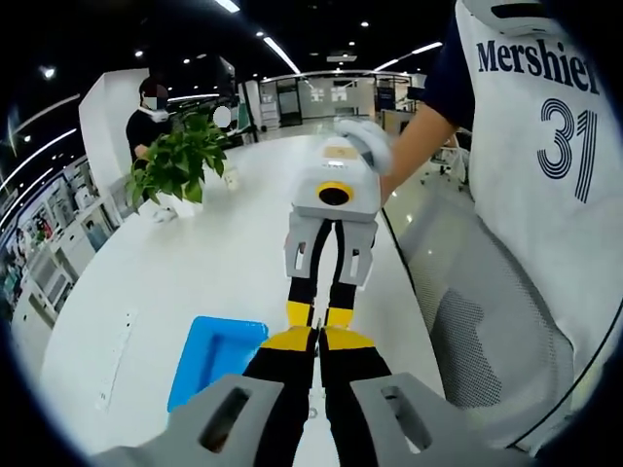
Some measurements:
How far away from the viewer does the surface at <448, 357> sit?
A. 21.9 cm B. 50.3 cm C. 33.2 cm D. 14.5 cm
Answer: A. 21.9 cm
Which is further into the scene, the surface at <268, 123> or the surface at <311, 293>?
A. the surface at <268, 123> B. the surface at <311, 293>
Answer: A. the surface at <268, 123>
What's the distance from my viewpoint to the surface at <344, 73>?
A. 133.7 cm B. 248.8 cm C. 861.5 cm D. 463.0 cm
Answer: D. 463.0 cm
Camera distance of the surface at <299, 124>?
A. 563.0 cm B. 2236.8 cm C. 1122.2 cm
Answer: A. 563.0 cm
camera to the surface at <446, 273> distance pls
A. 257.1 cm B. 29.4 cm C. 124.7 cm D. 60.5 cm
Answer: B. 29.4 cm
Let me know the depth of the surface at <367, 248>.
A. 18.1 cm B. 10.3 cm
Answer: A. 18.1 cm
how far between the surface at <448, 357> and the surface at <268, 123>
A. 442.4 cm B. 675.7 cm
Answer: B. 675.7 cm
